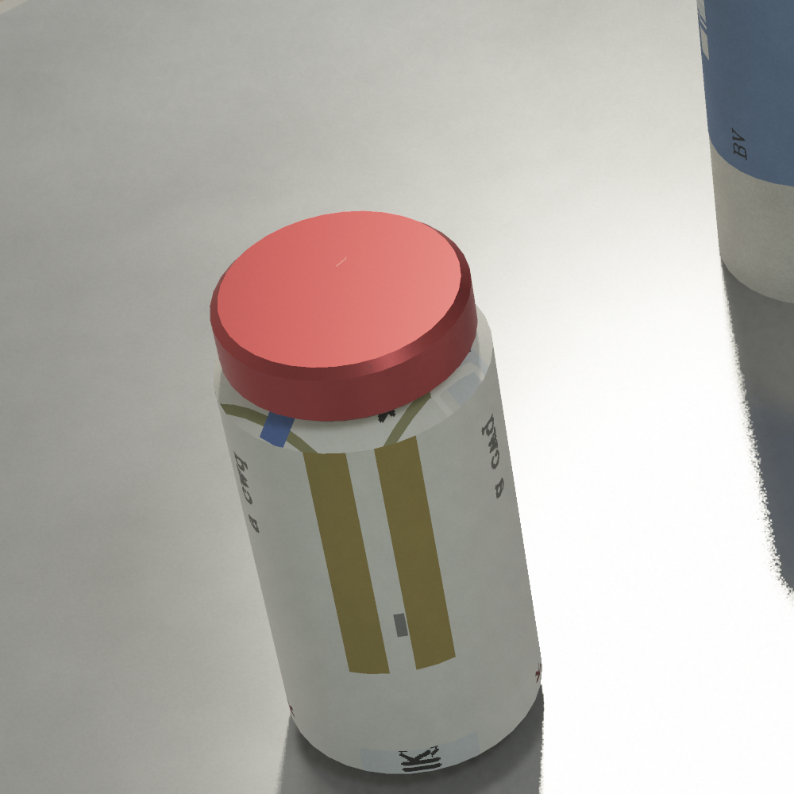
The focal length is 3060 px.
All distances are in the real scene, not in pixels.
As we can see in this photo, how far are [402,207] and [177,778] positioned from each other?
21.9cm

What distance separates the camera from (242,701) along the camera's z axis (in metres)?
0.739

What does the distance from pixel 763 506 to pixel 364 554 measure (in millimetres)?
144

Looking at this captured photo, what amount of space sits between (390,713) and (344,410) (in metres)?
0.089

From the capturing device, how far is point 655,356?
32.04 inches

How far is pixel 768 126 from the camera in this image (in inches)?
30.94

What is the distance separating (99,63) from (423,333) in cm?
34.8

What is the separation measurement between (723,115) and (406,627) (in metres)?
0.193

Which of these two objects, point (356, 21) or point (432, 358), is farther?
point (356, 21)

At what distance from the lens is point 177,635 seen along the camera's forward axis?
0.759m

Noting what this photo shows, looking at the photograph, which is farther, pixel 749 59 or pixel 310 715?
pixel 749 59

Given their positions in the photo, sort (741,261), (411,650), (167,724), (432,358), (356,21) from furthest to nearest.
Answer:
(356,21)
(741,261)
(167,724)
(411,650)
(432,358)

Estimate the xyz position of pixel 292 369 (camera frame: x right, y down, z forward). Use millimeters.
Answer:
(-22, -6, 633)

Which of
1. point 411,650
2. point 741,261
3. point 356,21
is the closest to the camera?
point 411,650

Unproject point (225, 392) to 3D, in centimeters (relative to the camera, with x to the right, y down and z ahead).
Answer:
(-3.7, -0.1, 65.8)

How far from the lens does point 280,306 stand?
64.9cm

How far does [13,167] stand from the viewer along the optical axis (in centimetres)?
92.0

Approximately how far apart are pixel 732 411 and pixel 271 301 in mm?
184

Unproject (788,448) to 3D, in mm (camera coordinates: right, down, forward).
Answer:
(100, 13, 780)

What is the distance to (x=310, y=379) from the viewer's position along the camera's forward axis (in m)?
0.632

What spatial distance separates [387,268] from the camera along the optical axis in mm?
653

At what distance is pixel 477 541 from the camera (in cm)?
67.1
